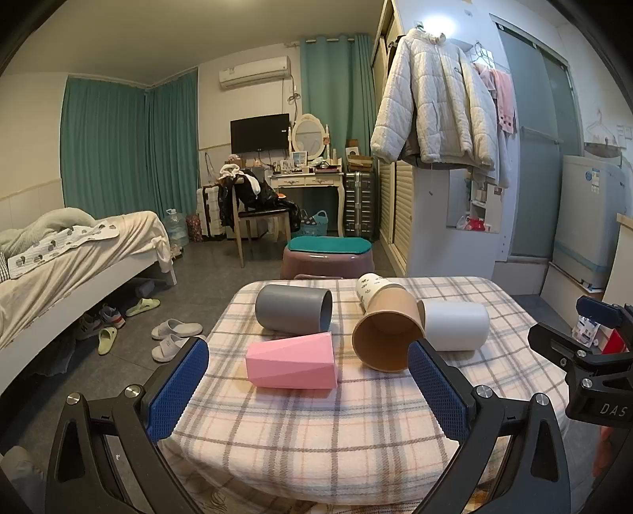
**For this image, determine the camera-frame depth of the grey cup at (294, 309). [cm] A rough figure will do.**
32cm

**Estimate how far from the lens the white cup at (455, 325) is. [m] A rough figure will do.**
0.26m

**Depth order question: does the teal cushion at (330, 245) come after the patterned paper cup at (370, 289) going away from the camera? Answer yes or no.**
yes

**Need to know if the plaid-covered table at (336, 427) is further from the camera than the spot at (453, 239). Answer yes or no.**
no

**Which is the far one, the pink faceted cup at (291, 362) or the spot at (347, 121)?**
the spot at (347, 121)

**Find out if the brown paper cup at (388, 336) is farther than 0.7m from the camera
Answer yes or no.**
no

